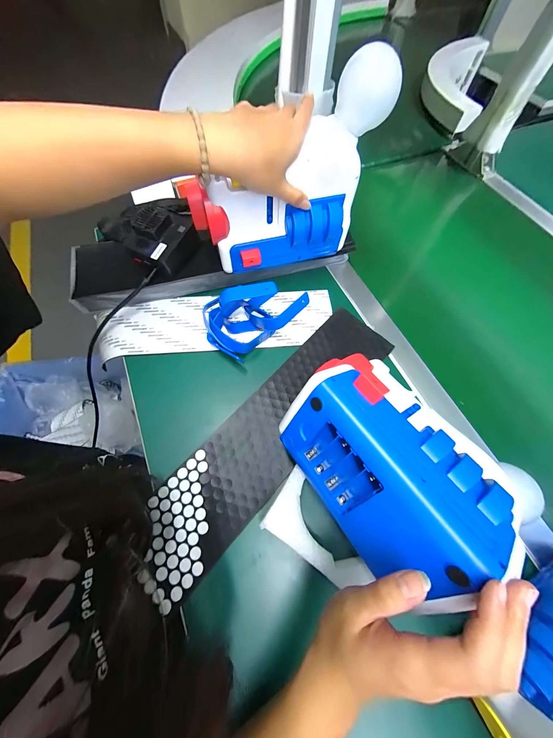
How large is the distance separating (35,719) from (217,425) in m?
0.229

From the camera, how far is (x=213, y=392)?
0.345m

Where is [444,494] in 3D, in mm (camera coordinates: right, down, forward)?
(114, 85, 178)

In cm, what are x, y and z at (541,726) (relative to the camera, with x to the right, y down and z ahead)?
(16.7, 22.4, 16.4)

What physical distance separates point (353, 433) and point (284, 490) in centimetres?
10.8

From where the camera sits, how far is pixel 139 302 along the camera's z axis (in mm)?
399

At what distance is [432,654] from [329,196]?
403 millimetres

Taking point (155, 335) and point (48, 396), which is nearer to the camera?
point (155, 335)

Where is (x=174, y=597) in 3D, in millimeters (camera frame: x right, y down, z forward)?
(-100, 225, 257)

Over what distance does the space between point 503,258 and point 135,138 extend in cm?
72.9

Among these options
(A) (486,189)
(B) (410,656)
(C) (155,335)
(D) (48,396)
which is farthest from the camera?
(D) (48,396)

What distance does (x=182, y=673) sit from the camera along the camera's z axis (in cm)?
22.1

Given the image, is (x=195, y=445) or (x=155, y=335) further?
(x=155, y=335)

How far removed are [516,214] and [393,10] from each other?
1152mm

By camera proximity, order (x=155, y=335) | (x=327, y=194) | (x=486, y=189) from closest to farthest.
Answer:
(x=327, y=194)
(x=155, y=335)
(x=486, y=189)

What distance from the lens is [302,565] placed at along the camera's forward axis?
279 mm

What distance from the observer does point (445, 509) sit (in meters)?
0.170

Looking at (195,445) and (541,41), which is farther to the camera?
(541,41)

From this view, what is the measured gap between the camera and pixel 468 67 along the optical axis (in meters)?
0.819

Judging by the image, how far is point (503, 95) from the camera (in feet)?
1.607

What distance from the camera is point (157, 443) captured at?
0.316 m

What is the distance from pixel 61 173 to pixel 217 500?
325 millimetres

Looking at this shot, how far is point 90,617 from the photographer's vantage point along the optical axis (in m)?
0.184
